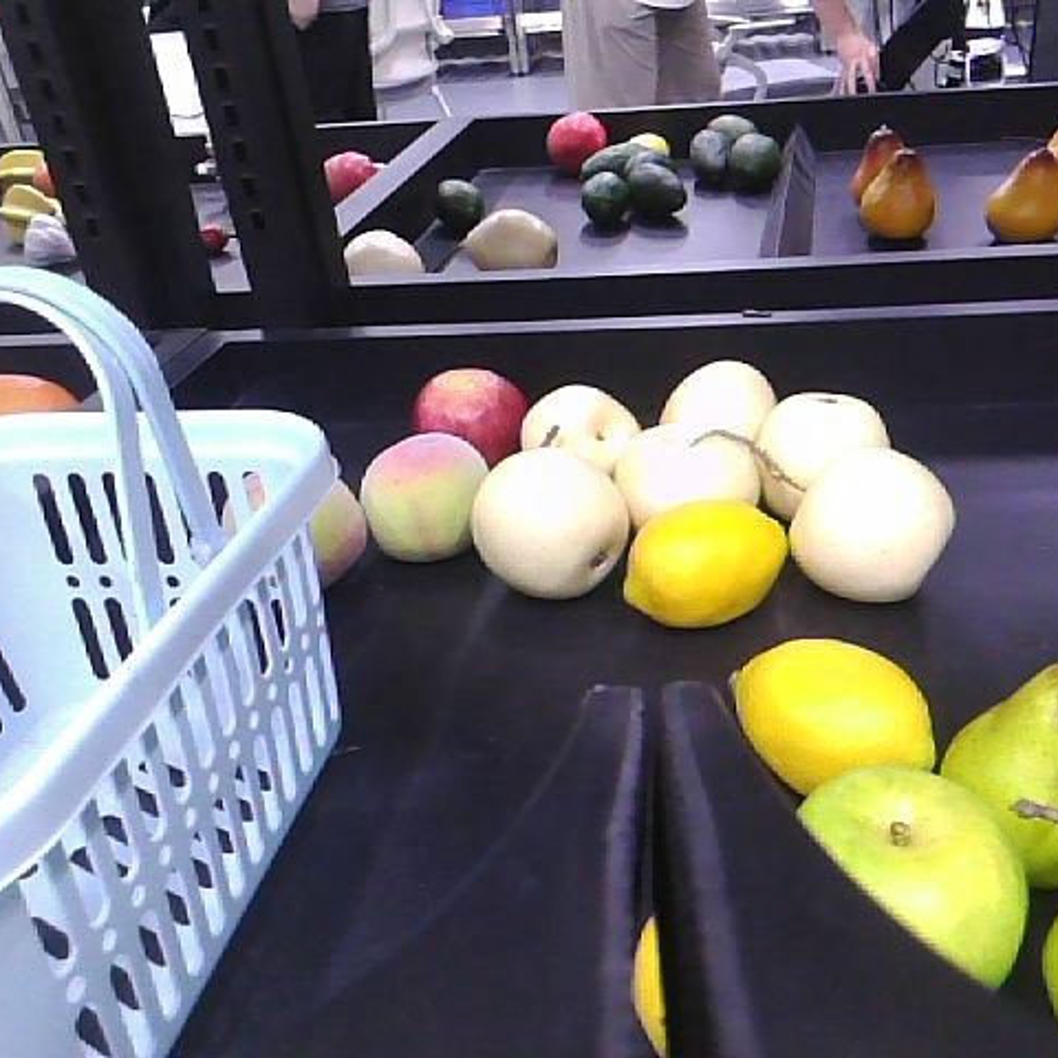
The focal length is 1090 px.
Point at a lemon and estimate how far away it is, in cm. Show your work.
Location: (708, 556)
Opposite edges: (629, 563), (783, 563)
Size in pixels = 783 - 629 = 154 px
Actual size ≈ 8.1 cm
Depth = focal length * actual size / size in pixels = 1090 * 8.1 / 154 = 57.3 cm
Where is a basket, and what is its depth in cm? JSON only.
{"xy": [142, 706], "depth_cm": 32.2}
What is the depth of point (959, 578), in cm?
60.3
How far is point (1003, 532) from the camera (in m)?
0.64
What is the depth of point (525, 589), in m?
0.59
